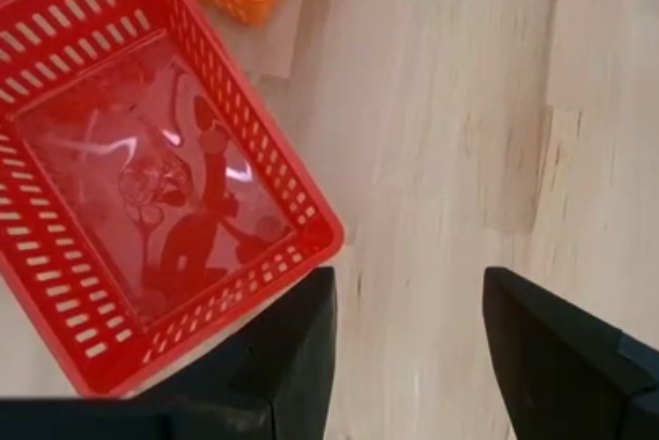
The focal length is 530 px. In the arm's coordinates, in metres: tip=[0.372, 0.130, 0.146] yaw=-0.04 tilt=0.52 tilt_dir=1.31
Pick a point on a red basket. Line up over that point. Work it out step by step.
Red basket: at (111, 158)
Going straight down, the gripper lands at: (354, 278)
Gap right in the image ≈ -0.114 m
Gap up in the image ≈ 0.054 m
Image right, in the arm's axes = (cos(yaw), sin(yaw)) = (cos(-0.04), sin(-0.04)) = (0.999, -0.040)
Image up, in the arm's axes = (-sin(yaw), cos(yaw)) = (0.040, 0.999)
Move = gap right · image right + gap up · image up = -0.114 · (0.999, -0.040) + 0.054 · (0.040, 0.999) = (-0.112, 0.059) m
Goal = tip + move = (0.372, 0.130) + (-0.112, 0.059) = (0.260, 0.189) m
Length of the move = √((-0.112)² + 0.059²) = 0.127 m
Lined up before the move (within 0.02 m)? 0.127 ≥ 0.02, so no
